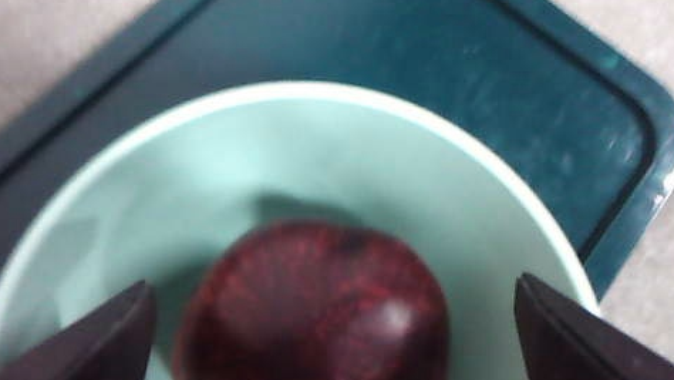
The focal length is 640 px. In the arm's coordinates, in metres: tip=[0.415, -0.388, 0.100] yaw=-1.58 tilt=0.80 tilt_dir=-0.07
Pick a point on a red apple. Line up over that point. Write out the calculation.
Red apple: pixel (309, 360)
Spot straight below the gripper: (339, 305)
Error right in the picture: about -0.007 m
Error up in the picture: about -0.011 m
Picture right, in the arm's axes = (cos(yaw), sin(yaw)) = (cos(-1.58), sin(-1.58)) = (-0.009, -1.000)
Picture up, in the arm's axes = (-sin(yaw), cos(yaw)) = (1.000, -0.009)
Move = error right * picture right + error up * picture up = -0.007 * (-0.009, -1.000) + (-0.011) * (1.000, -0.009) = (-0.011, 0.007) m
Target = tip + move = (0.415, -0.388) + (-0.011, 0.007) = (0.404, -0.381) m
Distance to move = sqrt((-0.011)^2 + 0.007^2) = 0.013 m
Already lined up (within 0.02 m)? 0.013 < 0.02, so yes
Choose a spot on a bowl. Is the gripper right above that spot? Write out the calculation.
Bowl: pixel (246, 157)
Spot straight below the gripper: (339, 305)
Error right in the picture: about -0.022 m
Error up in the picture: about 0.040 m
Picture right, in the arm's axes = (cos(yaw), sin(yaw)) = (cos(-1.58), sin(-1.58)) = (-0.009, -1.000)
Picture up, in the arm's axes = (-sin(yaw), cos(yaw)) = (1.000, -0.009)
Move = error right * picture right + error up * picture up = -0.022 * (-0.009, -1.000) + 0.040 * (1.000, -0.009) = (0.040, 0.022) m
Target = tip + move = (0.415, -0.388) + (0.040, 0.022) = (0.455, -0.366) m
Distance to move = sqrt(0.040^2 + 0.022^2) = 0.046 m
Lined up (within 0.02 m)? 0.046 >= 0.02, so no
